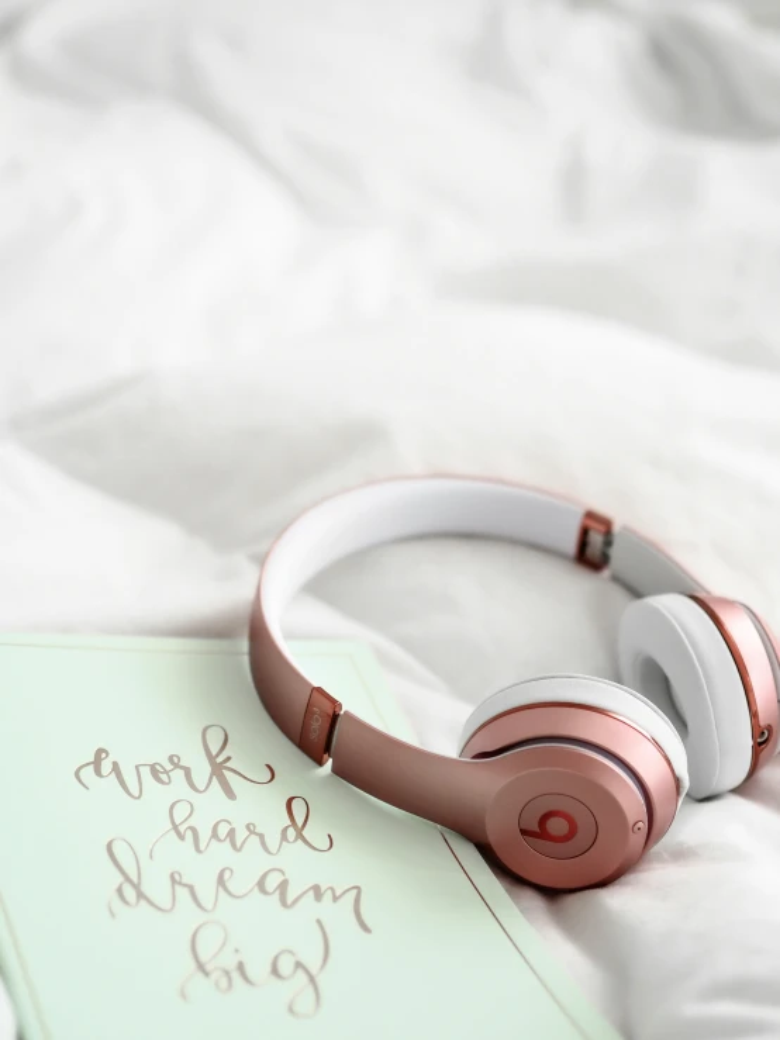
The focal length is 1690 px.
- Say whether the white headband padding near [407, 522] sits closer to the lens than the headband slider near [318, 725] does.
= no
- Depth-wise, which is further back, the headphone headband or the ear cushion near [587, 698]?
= headphone headband
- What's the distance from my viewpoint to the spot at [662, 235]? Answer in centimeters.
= 88.8
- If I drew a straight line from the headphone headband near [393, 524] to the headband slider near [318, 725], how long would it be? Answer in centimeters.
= 14.1
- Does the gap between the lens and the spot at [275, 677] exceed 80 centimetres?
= no
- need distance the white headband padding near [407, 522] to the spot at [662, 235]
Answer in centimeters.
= 28.0
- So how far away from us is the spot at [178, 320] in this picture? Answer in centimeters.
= 79.7
